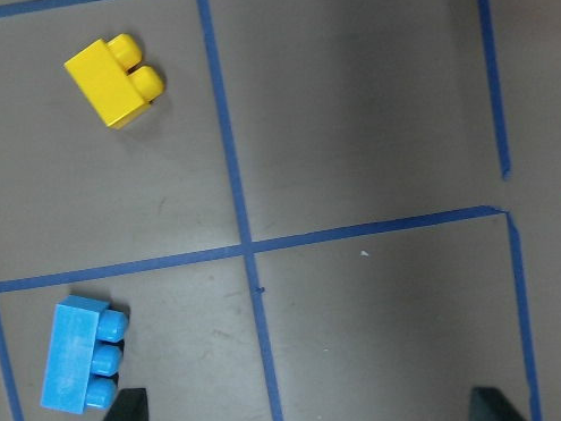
1. Without any mirroring error, which side of the gripper does the blue block seen at (81, 361) show up on in the camera image, left or right?
left
2. Suppose the blue block seen at (81, 361) gets flicked horizontally so it leaves the picture as soon as possible. Does it go right or left?
left
